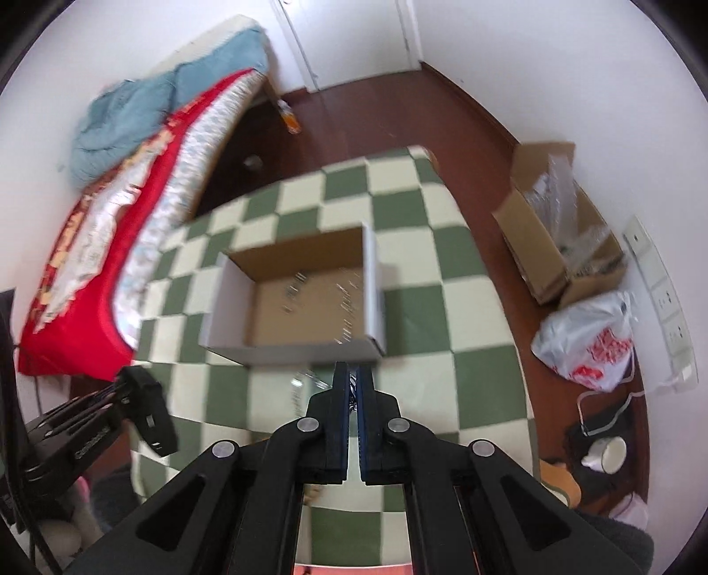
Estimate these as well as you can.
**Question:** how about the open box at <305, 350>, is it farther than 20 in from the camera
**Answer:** No.

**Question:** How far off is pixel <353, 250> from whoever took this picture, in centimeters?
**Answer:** 30.5

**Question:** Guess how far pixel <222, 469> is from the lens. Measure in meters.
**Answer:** 0.055

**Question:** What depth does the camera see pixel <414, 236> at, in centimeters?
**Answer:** 33.3

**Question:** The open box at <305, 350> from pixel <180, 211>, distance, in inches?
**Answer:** 24.4

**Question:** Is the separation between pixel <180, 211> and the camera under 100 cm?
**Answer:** Yes.

